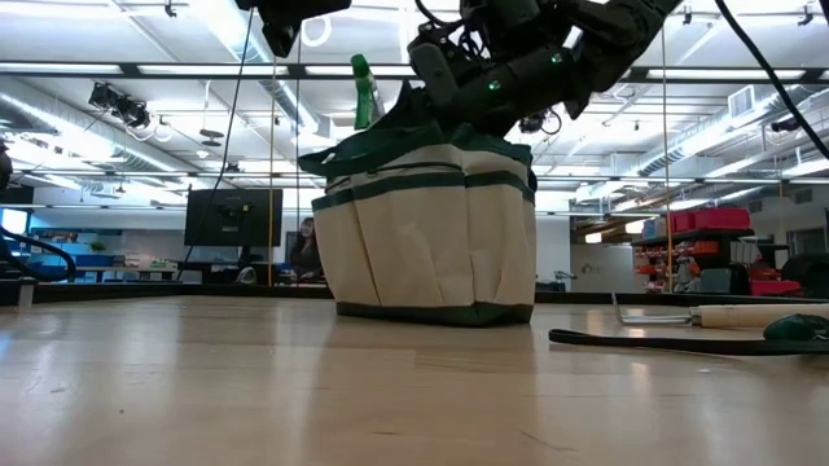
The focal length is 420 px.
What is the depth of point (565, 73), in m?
0.371
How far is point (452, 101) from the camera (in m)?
0.305
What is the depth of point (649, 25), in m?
0.365
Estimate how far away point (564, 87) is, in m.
0.377
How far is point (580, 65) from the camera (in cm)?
39.3
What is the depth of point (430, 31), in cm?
36.7
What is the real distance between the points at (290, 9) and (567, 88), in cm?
26.9
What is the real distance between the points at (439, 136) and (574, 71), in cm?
13.6
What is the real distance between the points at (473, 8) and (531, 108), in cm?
11.3
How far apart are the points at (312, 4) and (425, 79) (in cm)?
17.3
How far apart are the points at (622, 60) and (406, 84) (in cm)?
19.0
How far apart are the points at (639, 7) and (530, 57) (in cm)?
10.3
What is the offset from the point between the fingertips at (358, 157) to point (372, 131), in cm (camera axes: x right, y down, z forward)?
1.7, -1.7, -3.2
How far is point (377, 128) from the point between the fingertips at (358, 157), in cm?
4.4
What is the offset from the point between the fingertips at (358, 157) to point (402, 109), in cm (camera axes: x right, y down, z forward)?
4.3, -3.4, -4.1
